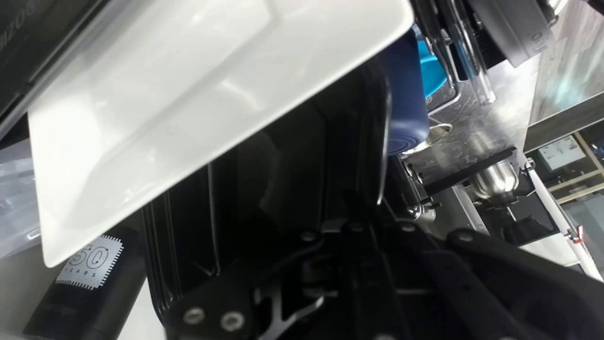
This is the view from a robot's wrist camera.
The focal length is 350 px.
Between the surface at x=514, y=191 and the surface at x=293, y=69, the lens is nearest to the surface at x=293, y=69.
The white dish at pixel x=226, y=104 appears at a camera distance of 12 centimetres.
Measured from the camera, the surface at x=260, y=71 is 12 centimetres away.
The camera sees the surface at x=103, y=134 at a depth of 16 centimetres.
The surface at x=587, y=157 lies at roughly 508 centimetres from the camera.
